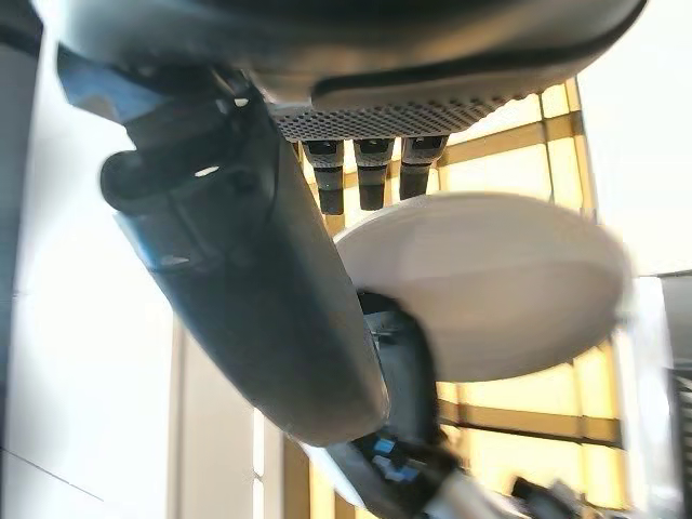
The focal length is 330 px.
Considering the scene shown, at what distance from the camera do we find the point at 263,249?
0.055 m

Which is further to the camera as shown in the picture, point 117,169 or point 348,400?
point 348,400

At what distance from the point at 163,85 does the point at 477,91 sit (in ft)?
0.174

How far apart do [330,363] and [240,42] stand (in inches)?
2.31

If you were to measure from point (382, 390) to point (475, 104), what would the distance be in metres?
0.073

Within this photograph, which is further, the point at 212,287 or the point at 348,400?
the point at 348,400

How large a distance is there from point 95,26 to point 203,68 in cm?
1.3

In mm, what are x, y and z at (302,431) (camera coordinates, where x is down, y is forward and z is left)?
(40, 82, 11)

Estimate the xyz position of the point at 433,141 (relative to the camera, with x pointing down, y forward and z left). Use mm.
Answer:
(-47, 119, -32)

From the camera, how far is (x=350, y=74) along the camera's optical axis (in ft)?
0.174

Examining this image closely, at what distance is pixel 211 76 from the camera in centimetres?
4.8

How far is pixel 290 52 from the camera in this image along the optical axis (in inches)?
1.80

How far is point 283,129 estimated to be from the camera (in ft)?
0.250

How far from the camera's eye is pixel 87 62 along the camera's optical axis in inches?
1.73

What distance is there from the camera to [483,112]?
0.074 meters

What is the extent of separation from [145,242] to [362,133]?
0.190 feet

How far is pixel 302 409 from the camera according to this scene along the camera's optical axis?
0.075 metres

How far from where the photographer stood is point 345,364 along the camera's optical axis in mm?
74

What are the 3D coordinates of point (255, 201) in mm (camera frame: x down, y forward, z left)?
(-11, 52, 14)

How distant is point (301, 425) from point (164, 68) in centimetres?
7.5
